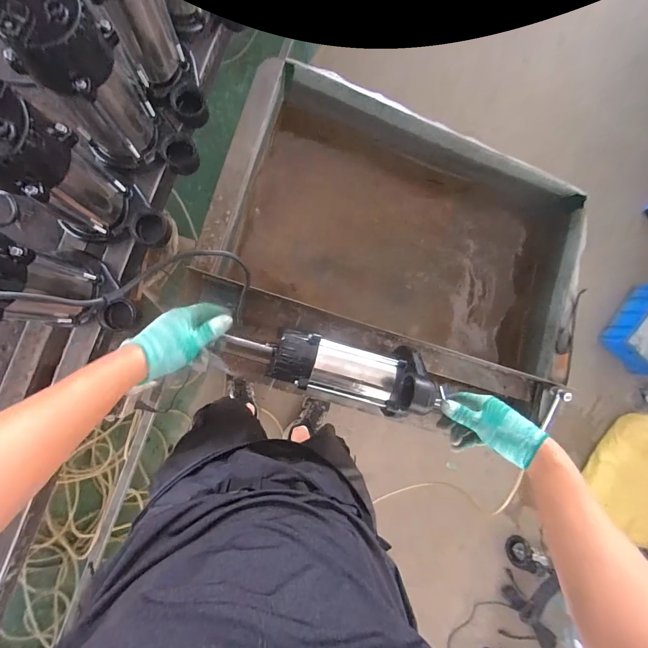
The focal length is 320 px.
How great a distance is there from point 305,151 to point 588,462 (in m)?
1.831

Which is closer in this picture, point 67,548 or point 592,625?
point 592,625

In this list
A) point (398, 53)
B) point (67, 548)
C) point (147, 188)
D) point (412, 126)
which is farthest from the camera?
point (398, 53)

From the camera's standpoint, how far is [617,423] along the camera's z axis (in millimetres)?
1449

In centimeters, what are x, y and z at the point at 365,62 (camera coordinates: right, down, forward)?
(16.9, -106.5, 129.9)

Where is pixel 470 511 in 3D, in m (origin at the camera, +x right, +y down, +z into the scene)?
(0.650, 0.832, 1.417)

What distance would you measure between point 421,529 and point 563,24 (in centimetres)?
235.5

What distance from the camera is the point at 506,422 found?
1.498 feet

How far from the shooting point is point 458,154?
27.32 inches

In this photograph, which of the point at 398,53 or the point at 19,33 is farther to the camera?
the point at 398,53

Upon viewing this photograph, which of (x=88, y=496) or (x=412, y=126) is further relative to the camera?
(x=88, y=496)

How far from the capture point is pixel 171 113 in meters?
0.521

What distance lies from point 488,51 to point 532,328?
1.433 metres

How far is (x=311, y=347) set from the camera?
48.4cm

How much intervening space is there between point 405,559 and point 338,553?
1463 millimetres

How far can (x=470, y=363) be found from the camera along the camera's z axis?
623mm

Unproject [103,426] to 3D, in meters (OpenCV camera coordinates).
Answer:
(-0.836, 0.389, 1.210)

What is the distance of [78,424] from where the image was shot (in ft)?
1.064

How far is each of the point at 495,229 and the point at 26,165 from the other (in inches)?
32.66

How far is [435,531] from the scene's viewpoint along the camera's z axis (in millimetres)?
1466

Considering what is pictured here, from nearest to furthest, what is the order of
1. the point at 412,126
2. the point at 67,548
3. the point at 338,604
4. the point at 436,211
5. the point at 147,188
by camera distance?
the point at 338,604, the point at 147,188, the point at 412,126, the point at 436,211, the point at 67,548

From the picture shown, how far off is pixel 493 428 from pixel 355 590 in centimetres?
29.8

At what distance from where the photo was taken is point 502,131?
158.0 centimetres
